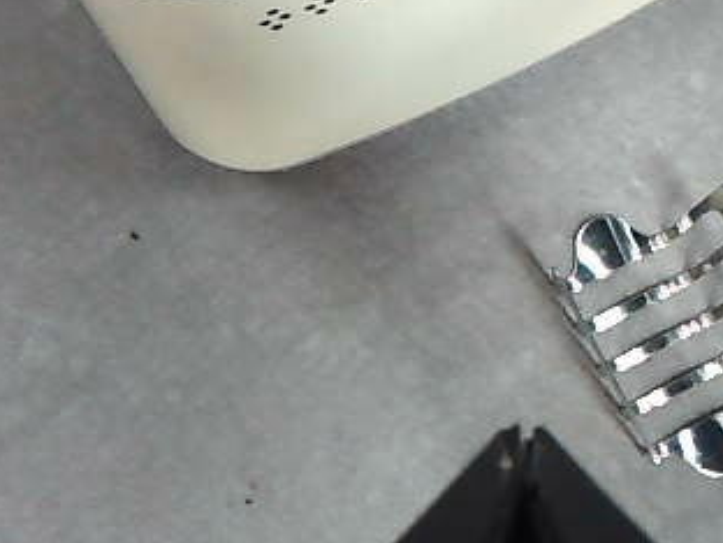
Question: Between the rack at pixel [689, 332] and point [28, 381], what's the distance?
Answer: 26.1 centimeters.

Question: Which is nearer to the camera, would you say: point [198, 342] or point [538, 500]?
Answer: Point [538, 500].

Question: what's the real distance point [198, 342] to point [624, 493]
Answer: 17.9 centimeters.

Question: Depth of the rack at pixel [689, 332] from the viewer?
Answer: 42.5 centimeters.

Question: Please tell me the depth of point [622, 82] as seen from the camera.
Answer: 44.9 centimeters.

